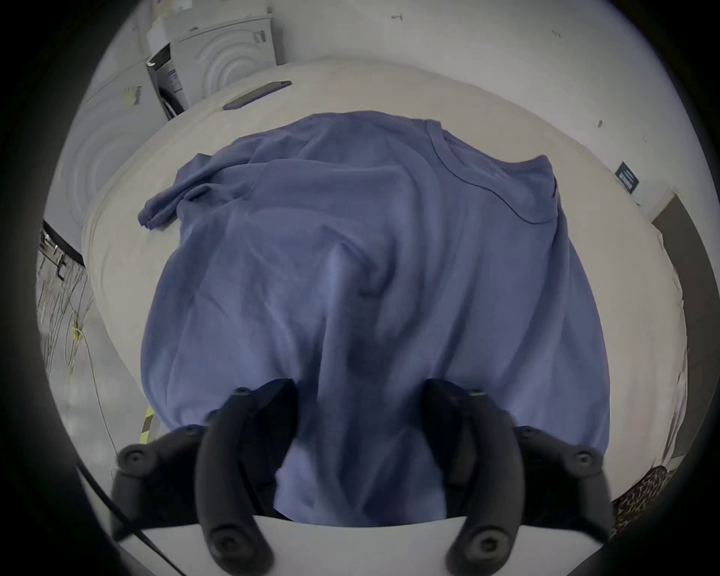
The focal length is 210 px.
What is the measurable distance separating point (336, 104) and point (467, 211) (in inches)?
11.60

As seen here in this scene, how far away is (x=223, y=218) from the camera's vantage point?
181 mm

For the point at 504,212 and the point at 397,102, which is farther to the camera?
the point at 397,102

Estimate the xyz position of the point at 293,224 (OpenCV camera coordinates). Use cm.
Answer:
(-5.8, -5.5, 17.1)

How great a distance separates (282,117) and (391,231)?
0.279 metres

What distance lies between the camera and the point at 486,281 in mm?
165

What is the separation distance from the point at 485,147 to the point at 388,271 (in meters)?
0.260

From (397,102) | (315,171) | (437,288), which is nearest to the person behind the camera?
(437,288)

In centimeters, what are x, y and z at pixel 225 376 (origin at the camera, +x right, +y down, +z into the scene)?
(-11.9, 7.7, 15.2)

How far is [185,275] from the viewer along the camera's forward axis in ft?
0.545

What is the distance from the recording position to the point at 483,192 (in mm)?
184

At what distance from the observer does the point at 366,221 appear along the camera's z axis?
173 millimetres

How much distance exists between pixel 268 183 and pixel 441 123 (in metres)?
0.276

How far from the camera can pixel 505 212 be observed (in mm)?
180

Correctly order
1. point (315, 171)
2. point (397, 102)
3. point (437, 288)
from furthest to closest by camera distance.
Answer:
point (397, 102) → point (315, 171) → point (437, 288)

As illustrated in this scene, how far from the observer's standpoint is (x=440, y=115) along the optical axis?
26.7 centimetres

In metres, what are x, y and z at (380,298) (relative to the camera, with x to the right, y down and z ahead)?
(0.015, 0.008, 0.162)

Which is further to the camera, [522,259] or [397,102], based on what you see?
[397,102]

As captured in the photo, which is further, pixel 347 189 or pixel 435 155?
pixel 435 155

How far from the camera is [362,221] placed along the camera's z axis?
17.3 centimetres

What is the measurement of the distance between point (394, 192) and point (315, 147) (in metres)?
0.110

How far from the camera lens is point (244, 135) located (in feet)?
0.751

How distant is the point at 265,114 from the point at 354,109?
0.154 metres
